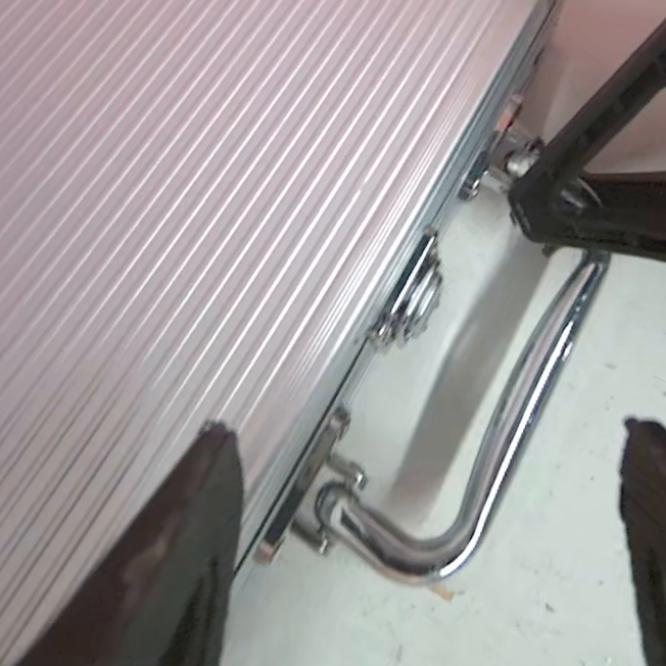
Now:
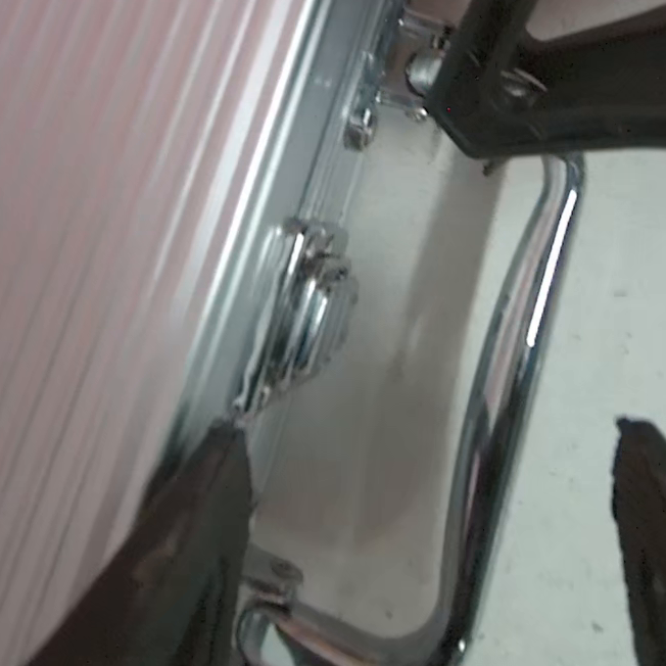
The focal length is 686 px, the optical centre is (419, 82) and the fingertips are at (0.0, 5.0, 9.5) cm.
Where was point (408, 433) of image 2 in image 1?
[440, 423]
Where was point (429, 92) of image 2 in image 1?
[515, 184]
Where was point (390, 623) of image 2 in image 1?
[418, 529]
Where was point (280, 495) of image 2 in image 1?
[360, 425]
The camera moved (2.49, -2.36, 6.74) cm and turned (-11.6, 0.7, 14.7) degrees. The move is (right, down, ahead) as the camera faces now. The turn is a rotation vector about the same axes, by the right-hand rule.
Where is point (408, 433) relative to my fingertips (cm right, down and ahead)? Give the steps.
Same point in image 1: (440, 423)
Lens distortion: small
Corrected for the turn = (440, 423) rotated by (11.6, -0.7, -14.7) degrees = (493, 251)
Parallax in y = 251 - 433 = -182 px
Pixels from centre = 251 - 82 = 169 px
Depth = (focal length · move down - pixels from centre · move ahead) / parallax = (686 · (-2.36) - 169 · 6.74) / (-182) = (-1618.96 - 1139.06) / (-182) = -2758.02 / (-182) = 15.2 cm
Right of the camera ≈ -0.3 cm
Down from the camera ≈ 7.3 cm
Offset = (right, down, depth) - fingertips = (-0.3, 7.3, 15.2) - (0.0, 5.0, 9.5) = (-0.3, 2.3, 5.7) cm
Would the fingertips close on that exact spot? no
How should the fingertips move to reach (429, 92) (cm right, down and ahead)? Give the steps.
Same point in image 1: (515, 184)
Lens distortion: small
Corrected for the turn = (515, 184) rotated by (11.6, -0.7, -14.7) degrees = (511, 19)
Parallax in x = 511 - 429 = 82 px
Pixels from centre = 511 - 419 = 92 px
Depth = (focal length · move right - pixels from centre · move ahead) / parallax = (686 · 2.49 - 92 · 6.74) / 82 = (1708.14 - 620.08) / 82 = 1088.06 / 82 = 13.3 cm
Right of the camera = (x - centre x) · depth / focal length = (429 - 419) · 13.3 / 686 = 0.2 cm
Down from the camera = (y - centre y) · depth / focal length = (92 - 82) · 13.3 / 686 = 0.2 cm
Offset = (right, down, depth) - fingertips = (0.2, 0.2, 13.3) - (0.0, 5.0, 9.5) = (0.2, -4.8, 3.8) cm
Would the fingertips close on that exact spot? no
